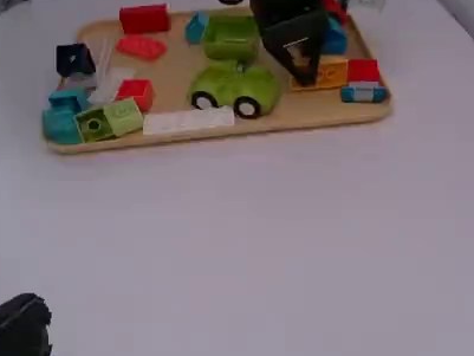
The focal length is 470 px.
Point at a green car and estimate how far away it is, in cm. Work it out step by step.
Pixel: (248, 89)
Endpoints: (195, 80), (278, 97)
Apparent size = sqrt((278 - 195)**2 + (97 - 80)**2) = 85 px
Physical size ~ 9.4 cm
Distance from the camera = focal length * physical size / apparent size = 470 * 9.4 / 85 = 52.0 cm
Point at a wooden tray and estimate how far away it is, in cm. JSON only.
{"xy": [302, 110], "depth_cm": 50.7}
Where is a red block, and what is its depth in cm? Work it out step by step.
Pixel: (143, 19)
Endpoints: (121, 21), (168, 17)
Apparent size = sqrt((168 - 121)**2 + (21 - 17)**2) = 47 px
Physical size ~ 6.4 cm
Distance from the camera = focal length * physical size / apparent size = 470 * 6.4 / 47 = 64.0 cm
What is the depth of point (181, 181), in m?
0.444
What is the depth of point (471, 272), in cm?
36.0
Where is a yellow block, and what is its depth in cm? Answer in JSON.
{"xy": [332, 66], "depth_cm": 52.6}
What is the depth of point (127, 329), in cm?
33.9
